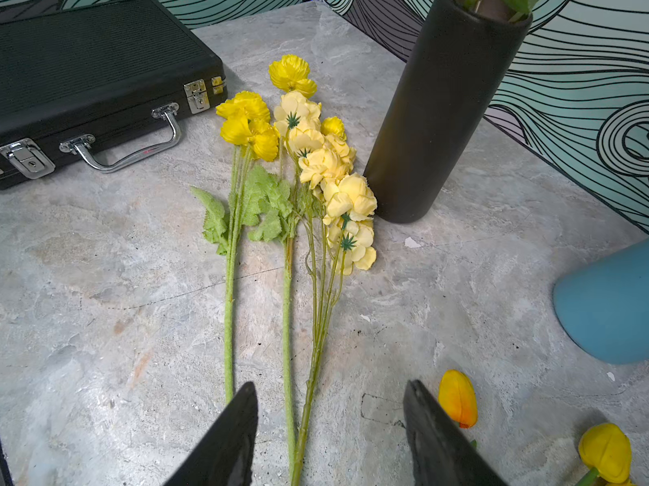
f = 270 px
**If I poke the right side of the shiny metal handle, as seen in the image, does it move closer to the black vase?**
no

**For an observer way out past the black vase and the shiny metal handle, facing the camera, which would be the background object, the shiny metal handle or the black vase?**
the black vase

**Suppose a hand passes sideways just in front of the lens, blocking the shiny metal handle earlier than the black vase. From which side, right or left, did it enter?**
left

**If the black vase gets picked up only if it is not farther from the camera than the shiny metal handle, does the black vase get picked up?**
yes

